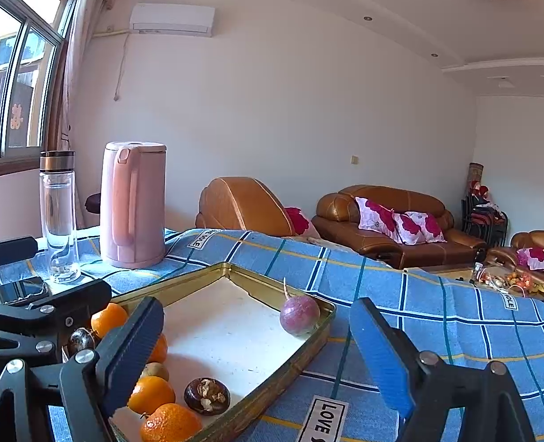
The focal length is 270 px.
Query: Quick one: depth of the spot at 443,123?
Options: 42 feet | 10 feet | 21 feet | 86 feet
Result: 10 feet
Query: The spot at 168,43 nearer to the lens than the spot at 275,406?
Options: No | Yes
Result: No
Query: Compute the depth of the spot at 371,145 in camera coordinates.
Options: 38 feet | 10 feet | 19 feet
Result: 10 feet
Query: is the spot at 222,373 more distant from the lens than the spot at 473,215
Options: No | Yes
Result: No
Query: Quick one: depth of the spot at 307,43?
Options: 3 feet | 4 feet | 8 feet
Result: 8 feet
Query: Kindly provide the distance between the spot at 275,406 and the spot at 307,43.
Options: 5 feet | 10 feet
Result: 10 feet
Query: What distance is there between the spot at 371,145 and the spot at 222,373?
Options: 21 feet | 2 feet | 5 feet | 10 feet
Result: 10 feet
